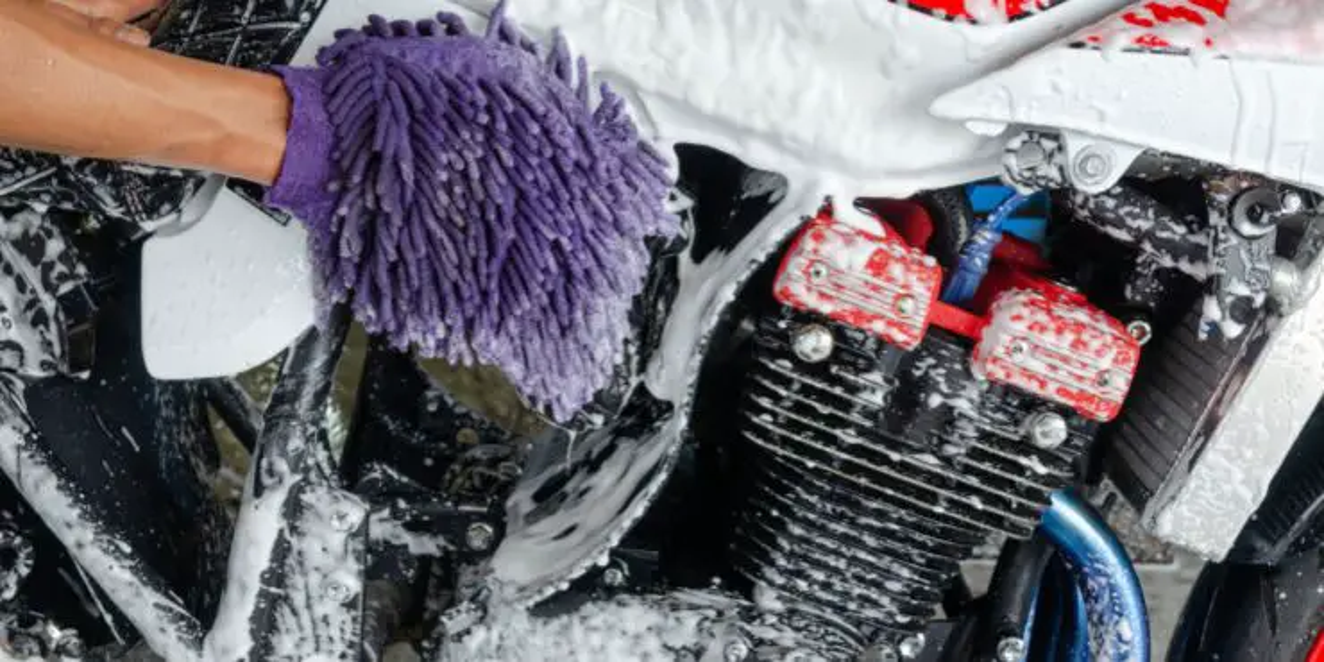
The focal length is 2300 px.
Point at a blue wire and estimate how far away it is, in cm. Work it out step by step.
Location: (979, 253)
Opposite edges: (950, 303), (1015, 194)
Span in the image = √((1015 - 950)² + (303 - 194)²) = 127 px
Actual span ≈ 7.9 cm
Depth = focal length · actual span / span in the image = 2300 · 7.9 / 127 = 143.1 cm
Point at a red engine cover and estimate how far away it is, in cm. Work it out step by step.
Location: (1058, 349)
Opposite edges: (986, 319), (1129, 381)
Span in the image = √((1129 - 986)² + (381 - 319)²) = 156 px
Actual span ≈ 9.5 cm
Depth = focal length · actual span / span in the image = 2300 · 9.5 / 156 = 140.1 cm
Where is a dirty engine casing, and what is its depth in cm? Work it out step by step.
Location: (908, 424)
Opposite edges: (775, 593), (1033, 274)
Span in the image = √((1033 - 775)² + (593 - 274)²) = 410 px
Actual span ≈ 25.4 cm
Depth = focal length · actual span / span in the image = 2300 · 25.4 / 410 = 142.5 cm
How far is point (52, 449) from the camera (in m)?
1.529
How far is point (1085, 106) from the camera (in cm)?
131.4
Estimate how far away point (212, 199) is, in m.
1.414
